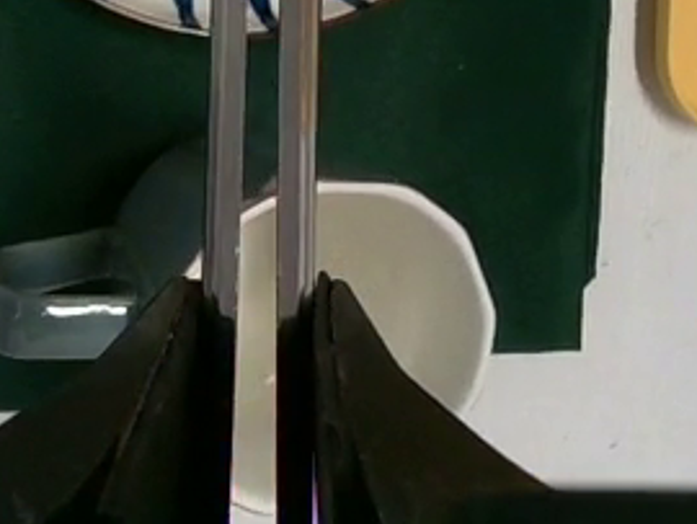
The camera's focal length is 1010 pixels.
I'd like the distance from the camera to the white mug @ (380, 290).

Approx. 23.9 cm

Compare the depth of the spot at (434, 414) and the spot at (398, 109); which is closer to the camera?

The spot at (434, 414)

In three-dimensional space, how far apart are the white mug @ (380, 290) and the spot at (398, 109)?

Approx. 11.3 cm

Which object has the greater depth, the spot at (174, 393) or the spot at (450, 483)?

The spot at (174, 393)

Depth reading at the spot at (145, 367)?

Approx. 10.5 cm

Range to the spot at (47, 65)?

Approx. 29.4 cm

I'm checking: the spot at (365, 145) further than 73 cm from the camera?

No

